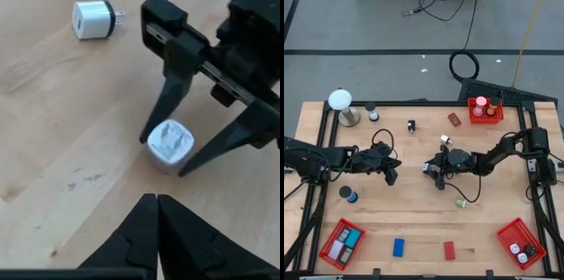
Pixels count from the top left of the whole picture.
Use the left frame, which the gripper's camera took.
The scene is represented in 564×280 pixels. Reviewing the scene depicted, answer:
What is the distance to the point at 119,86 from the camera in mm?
285

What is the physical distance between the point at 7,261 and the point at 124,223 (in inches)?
5.33

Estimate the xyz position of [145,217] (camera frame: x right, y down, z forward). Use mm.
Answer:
(1, 22, 84)

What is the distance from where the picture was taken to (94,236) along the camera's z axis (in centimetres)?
20.4

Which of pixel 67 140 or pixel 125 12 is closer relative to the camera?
pixel 67 140

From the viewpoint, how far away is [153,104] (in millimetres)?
286

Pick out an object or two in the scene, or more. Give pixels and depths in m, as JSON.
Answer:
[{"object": "small white plug cube", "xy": [170, 147], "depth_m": 0.223}]

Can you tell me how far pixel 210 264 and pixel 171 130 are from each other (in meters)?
0.172

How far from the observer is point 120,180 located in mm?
233

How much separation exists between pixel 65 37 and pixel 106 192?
16.5cm

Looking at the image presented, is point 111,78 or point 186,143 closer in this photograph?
point 186,143

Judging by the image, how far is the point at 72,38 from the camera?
0.300 m

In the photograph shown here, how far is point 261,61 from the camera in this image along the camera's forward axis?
8.64 inches

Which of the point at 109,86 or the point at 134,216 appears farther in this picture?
the point at 109,86

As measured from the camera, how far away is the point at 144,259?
0.201 ft

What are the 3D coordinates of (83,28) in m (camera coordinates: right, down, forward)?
(-0.055, -0.106, 0.289)

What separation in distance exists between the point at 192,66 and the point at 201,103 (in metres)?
0.086

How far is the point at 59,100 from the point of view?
0.255 m
